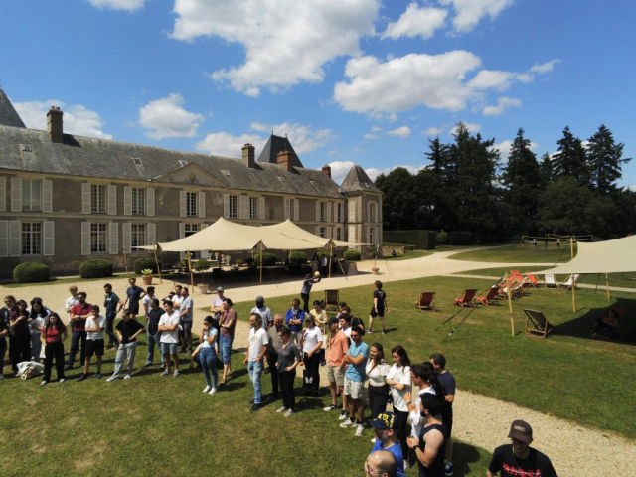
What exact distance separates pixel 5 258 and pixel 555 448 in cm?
2277

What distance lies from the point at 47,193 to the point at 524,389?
22.5 meters

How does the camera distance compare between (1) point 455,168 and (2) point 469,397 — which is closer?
(2) point 469,397

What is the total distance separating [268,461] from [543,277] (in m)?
19.0

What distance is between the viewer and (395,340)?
8055mm

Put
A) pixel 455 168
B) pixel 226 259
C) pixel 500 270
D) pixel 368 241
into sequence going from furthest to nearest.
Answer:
1. pixel 455 168
2. pixel 368 241
3. pixel 226 259
4. pixel 500 270

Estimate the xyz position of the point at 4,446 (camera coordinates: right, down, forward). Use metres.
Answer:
(-3.61, 2.40, 4.32)

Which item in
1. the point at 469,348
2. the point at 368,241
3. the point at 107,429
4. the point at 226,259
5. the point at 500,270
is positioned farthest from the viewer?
the point at 368,241

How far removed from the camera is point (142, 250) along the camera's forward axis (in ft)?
73.9

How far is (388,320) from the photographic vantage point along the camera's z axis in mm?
9945

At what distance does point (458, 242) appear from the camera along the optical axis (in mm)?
44875

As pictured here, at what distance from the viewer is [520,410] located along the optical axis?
503 centimetres

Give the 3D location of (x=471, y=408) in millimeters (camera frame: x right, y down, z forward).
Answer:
(2079, 2308, 5082)

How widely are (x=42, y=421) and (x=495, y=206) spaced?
47.1 metres

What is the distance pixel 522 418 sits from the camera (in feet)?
15.6

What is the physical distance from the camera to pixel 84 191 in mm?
20578

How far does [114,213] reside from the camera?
2153 centimetres

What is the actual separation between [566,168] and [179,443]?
61112 millimetres

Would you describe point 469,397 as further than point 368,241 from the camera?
No

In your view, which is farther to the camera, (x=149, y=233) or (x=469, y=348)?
(x=149, y=233)

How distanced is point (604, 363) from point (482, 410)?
3506mm

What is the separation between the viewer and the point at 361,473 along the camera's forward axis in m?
3.74

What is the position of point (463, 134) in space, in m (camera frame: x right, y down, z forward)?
(18.58, -13.25, 47.88)
